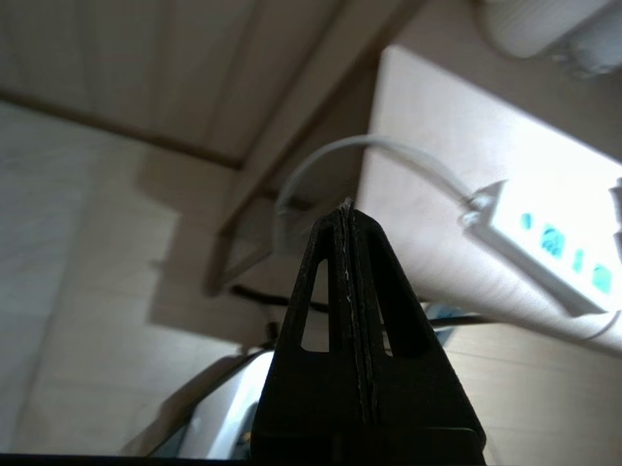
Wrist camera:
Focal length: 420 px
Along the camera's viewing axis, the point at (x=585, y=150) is 48.3 cm out.
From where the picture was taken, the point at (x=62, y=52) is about 61.6 cm away.
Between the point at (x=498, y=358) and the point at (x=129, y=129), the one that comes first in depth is the point at (x=129, y=129).
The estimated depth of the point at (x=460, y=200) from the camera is 38.3 cm.
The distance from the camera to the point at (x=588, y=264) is 40.0 cm.
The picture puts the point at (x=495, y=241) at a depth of 36.9 cm.
